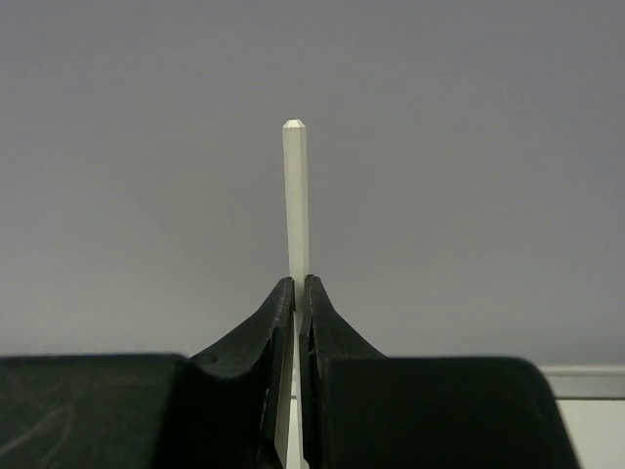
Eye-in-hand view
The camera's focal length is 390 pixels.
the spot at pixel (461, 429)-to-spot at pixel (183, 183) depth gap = 32.9 centimetres.
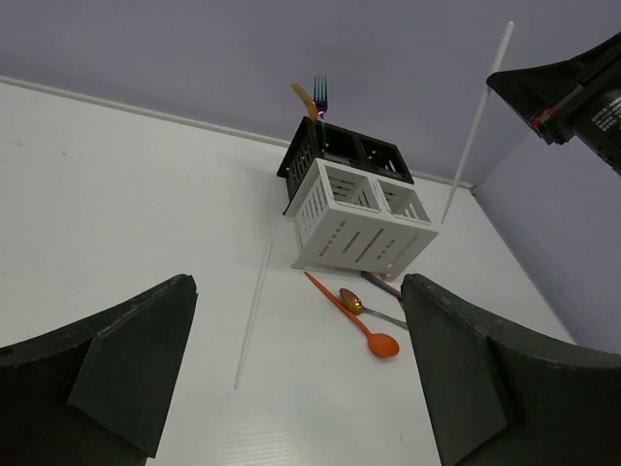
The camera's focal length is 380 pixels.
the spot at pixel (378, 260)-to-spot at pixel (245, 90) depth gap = 12.0 centimetres.
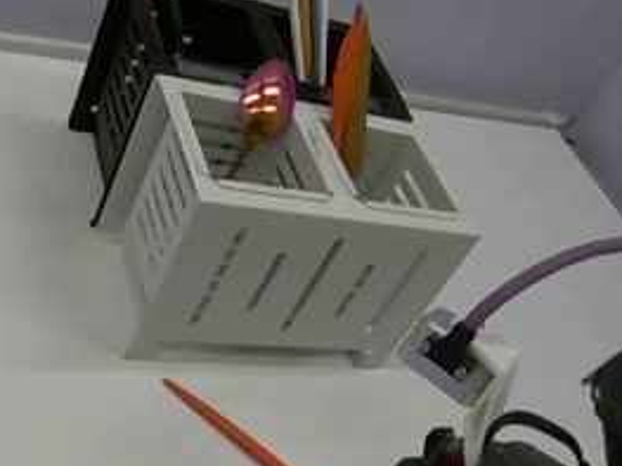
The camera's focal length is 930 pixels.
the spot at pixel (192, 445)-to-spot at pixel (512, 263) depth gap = 29.7 centimetres.
